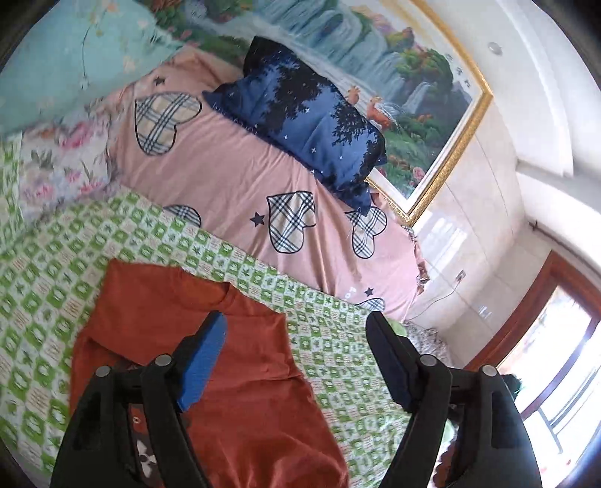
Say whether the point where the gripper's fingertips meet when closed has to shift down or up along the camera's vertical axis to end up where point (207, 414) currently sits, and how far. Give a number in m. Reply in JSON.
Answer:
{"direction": "down", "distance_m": 0.239}

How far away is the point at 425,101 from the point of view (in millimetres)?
774

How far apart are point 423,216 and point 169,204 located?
1.234 m

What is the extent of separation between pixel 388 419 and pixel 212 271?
0.677 m

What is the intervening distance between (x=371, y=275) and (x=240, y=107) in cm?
79.6

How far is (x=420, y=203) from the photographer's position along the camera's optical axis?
1.058m

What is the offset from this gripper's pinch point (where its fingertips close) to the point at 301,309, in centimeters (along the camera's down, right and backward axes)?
(15.4, 1.9, -62.5)

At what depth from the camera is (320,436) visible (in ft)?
1.237

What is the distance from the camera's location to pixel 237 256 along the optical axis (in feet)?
2.299

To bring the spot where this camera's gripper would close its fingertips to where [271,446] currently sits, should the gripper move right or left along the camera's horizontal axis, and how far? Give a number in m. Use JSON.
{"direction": "left", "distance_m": 0.044}

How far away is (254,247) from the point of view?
2.404 feet

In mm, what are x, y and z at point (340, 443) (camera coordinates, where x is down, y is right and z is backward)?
(427, 99, -381)

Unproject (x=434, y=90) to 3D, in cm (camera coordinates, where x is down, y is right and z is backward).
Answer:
(-76.0, 64.8, -74.2)

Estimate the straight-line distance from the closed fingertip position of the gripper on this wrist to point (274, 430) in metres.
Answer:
0.379

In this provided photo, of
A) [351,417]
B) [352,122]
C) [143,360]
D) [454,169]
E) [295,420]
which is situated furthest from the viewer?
[454,169]

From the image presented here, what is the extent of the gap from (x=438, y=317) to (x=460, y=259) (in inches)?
24.59

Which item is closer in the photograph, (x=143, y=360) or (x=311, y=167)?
(x=143, y=360)

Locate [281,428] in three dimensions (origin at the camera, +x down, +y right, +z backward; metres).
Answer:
(0.351, -0.028, -0.365)

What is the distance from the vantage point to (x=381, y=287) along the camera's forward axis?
0.992 m

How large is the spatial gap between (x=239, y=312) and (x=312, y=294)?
1.030 ft

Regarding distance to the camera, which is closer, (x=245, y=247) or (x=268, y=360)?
(x=268, y=360)

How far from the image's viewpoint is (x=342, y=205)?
78.8 cm

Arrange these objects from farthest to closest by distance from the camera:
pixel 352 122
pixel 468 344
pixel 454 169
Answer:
pixel 468 344, pixel 454 169, pixel 352 122

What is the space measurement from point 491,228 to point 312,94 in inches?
66.75

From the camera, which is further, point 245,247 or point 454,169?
point 454,169

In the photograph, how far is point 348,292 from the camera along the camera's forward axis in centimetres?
92.5

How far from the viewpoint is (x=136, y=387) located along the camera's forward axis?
59mm
